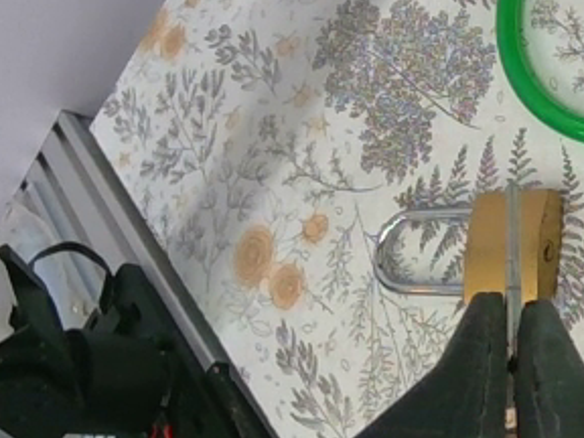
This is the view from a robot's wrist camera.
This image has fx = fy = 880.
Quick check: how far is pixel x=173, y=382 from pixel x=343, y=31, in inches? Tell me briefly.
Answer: Looks like 9.6 in.
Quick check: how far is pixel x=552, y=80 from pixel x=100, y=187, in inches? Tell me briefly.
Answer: Looks like 16.3 in.
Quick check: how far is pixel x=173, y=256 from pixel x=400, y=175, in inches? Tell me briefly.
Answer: Looks like 8.1 in.
